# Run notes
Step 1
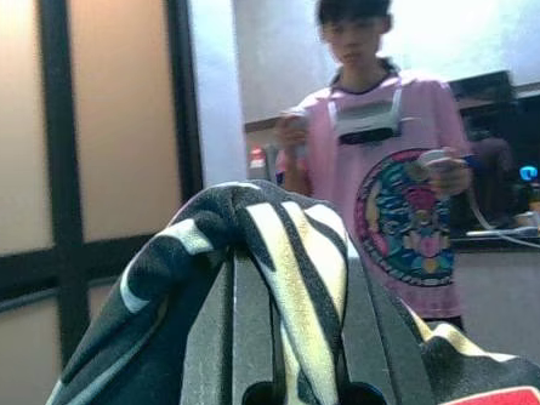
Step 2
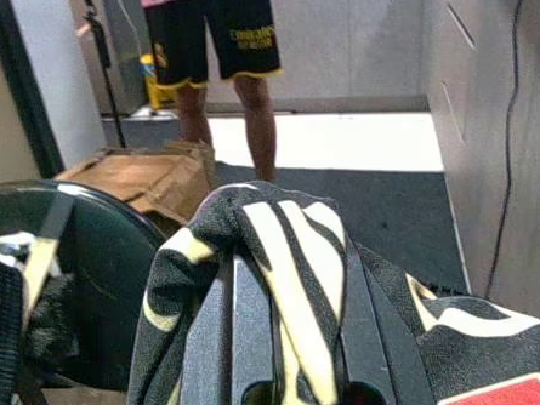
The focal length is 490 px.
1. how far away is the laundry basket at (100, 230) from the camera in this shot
The distance from the camera to the laundry basket at (100, 230) is 39.4 cm.
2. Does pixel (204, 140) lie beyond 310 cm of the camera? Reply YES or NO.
NO
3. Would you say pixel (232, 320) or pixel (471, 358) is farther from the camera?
Between pixel (232, 320) and pixel (471, 358), the object deeper in the scene is pixel (471, 358).
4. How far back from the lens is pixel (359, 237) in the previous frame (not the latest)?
Pixel (359, 237) in the previous frame (not the latest) has a depth from the camera of 130.8 cm.
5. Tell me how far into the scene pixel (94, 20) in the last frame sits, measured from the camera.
Pixel (94, 20) in the last frame has a depth from the camera of 137.1 cm.
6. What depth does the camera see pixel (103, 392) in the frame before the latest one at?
The depth at pixel (103, 392) in the frame before the latest one is 10.4 cm.
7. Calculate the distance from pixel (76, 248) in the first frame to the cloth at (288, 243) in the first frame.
The 3D distance between pixel (76, 248) in the first frame and the cloth at (288, 243) in the first frame comes to 96.0 cm.
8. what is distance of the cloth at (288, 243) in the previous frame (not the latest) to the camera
The camera is separated from the cloth at (288, 243) in the previous frame (not the latest) by 8.9 cm.
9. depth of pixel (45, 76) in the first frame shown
In camera coordinates, pixel (45, 76) in the first frame shown has a depth of 92.8 cm.
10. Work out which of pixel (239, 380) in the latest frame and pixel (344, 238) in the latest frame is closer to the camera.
Checking pixel (239, 380) in the latest frame against pixel (344, 238) in the latest frame, the one with less depth is pixel (239, 380) in the latest frame.
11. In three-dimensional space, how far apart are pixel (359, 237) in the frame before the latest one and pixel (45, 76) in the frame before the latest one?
The segment joining pixel (359, 237) in the frame before the latest one and pixel (45, 76) in the frame before the latest one has a length of 83.9 cm.
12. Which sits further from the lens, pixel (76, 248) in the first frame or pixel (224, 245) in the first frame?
Between pixel (224, 245) in the first frame and pixel (76, 248) in the first frame, the greater distance from the camera belongs to pixel (76, 248) in the first frame.
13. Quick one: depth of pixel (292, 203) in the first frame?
From the lens, pixel (292, 203) in the first frame is about 10.2 cm away.
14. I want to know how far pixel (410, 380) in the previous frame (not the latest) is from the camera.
The picture puts pixel (410, 380) in the previous frame (not the latest) at a depth of 7.4 cm.
